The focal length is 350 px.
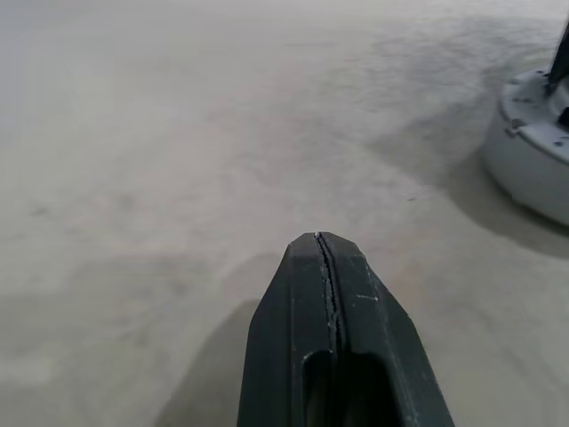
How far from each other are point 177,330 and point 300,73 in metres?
0.188

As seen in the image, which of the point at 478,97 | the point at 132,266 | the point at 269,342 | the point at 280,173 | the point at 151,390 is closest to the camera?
the point at 269,342

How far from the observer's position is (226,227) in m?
0.140

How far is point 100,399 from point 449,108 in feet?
0.688

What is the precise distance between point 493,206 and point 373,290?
104 millimetres

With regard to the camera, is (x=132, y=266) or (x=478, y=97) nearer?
(x=132, y=266)

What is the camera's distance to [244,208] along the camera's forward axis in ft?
0.484

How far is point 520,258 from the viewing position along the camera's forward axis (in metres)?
0.124

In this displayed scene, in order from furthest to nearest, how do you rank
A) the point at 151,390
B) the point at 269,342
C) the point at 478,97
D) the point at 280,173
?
the point at 478,97 > the point at 280,173 > the point at 151,390 > the point at 269,342

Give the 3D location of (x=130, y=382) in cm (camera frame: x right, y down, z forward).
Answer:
(-4.3, 4.8, 9.9)

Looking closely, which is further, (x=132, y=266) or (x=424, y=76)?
(x=424, y=76)

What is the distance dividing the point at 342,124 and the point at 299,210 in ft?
0.228

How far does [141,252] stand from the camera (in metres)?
0.132

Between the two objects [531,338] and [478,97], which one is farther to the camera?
[478,97]

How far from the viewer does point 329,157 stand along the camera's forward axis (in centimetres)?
17.0

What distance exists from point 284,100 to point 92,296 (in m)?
0.149

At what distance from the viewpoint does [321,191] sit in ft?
0.502

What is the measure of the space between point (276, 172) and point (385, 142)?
59 mm

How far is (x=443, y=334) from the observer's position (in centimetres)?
10.6

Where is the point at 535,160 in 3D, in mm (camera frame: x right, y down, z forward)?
(96, -21, 130)

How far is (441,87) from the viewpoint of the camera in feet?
0.701

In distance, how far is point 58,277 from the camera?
0.415ft

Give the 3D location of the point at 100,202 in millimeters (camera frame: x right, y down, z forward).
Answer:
(-79, -6, 153)
